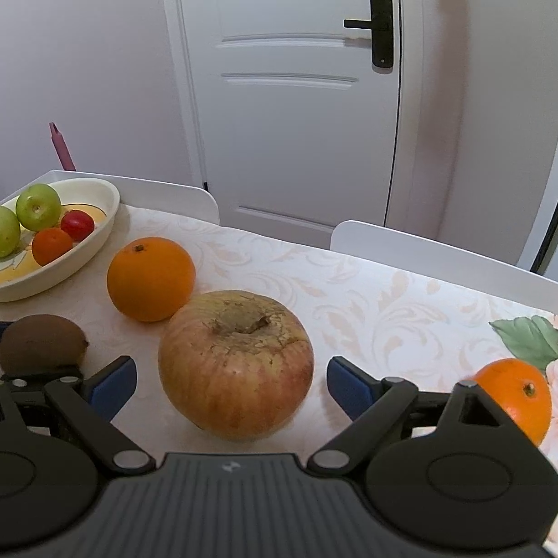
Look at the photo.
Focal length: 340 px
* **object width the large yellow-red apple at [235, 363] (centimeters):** 6
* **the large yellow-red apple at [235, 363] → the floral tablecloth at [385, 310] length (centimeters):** 15
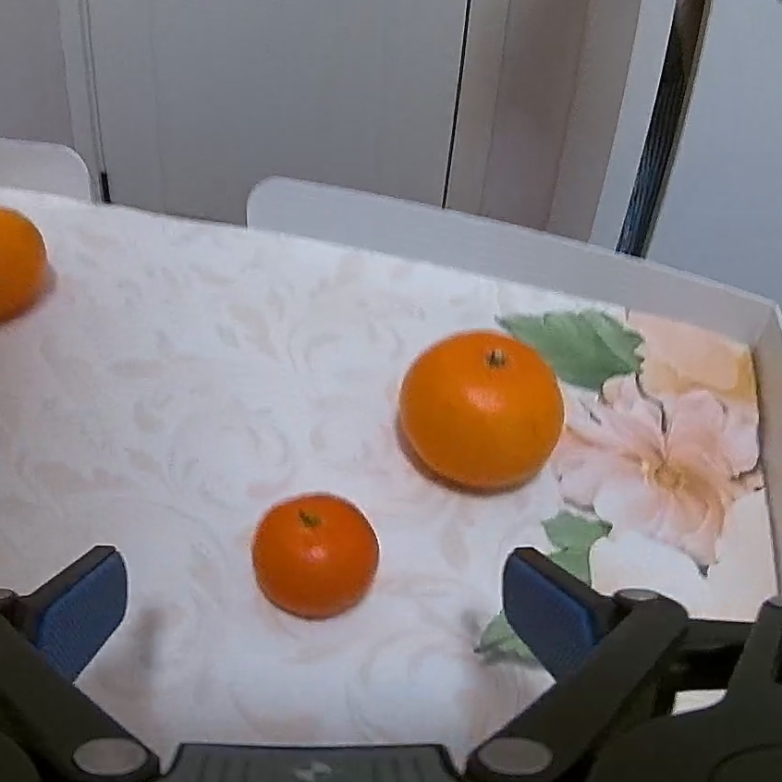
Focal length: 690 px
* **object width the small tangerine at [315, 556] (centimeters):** 4
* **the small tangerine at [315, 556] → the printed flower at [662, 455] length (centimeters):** 16
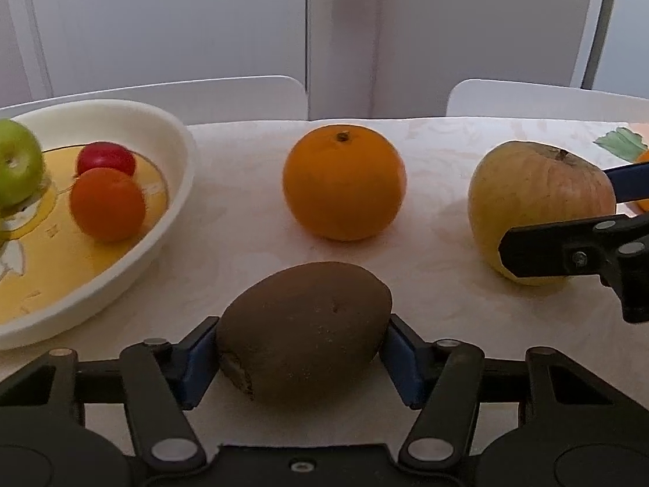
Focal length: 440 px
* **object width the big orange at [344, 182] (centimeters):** 6
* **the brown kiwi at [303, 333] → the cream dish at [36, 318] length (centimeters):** 10
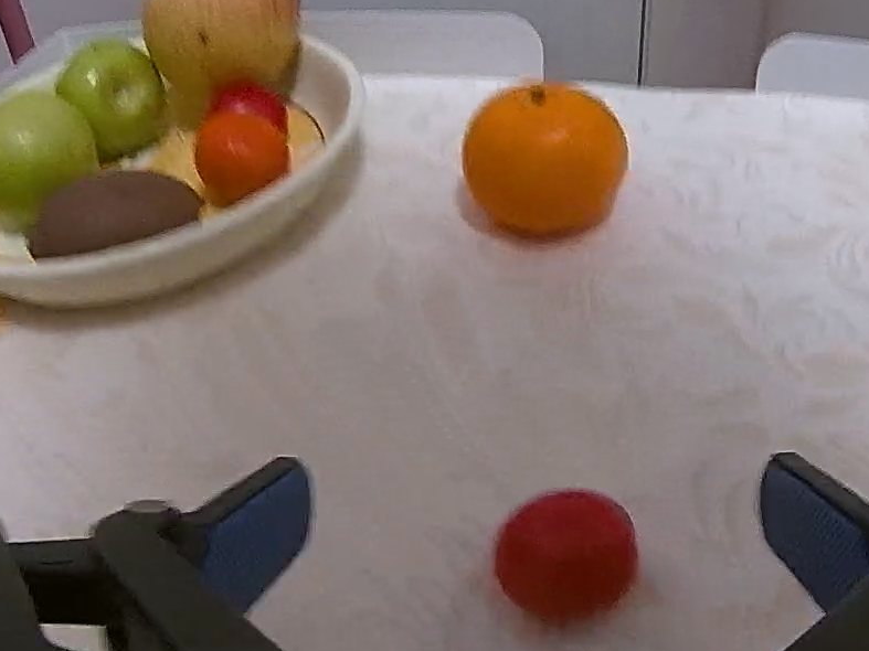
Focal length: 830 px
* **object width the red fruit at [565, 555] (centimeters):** 3
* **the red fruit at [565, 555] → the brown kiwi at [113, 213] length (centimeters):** 19
